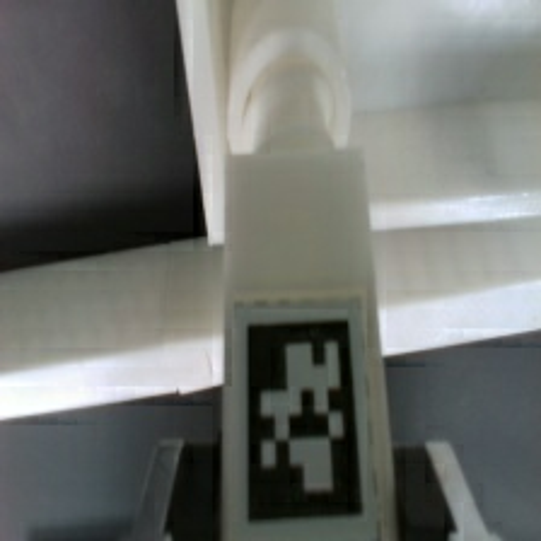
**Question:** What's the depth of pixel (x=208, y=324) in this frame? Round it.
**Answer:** approx. 6in

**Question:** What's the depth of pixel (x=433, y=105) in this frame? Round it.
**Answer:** approx. 5in

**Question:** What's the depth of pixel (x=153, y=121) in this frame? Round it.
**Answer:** approx. 5in

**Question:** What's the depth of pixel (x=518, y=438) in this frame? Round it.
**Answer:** approx. 11in

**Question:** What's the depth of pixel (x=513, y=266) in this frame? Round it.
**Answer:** approx. 6in

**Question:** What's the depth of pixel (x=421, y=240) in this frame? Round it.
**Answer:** approx. 6in

